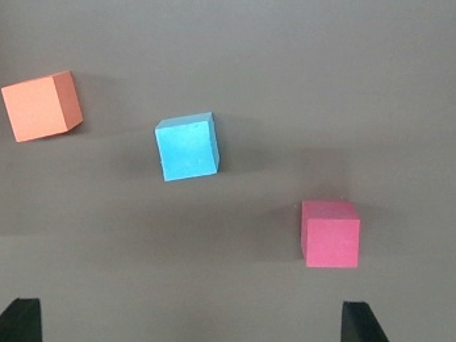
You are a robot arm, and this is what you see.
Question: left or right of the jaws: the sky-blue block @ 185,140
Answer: left

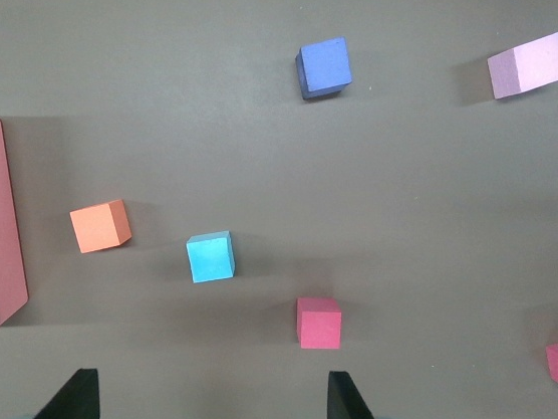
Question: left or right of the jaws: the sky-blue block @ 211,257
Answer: left

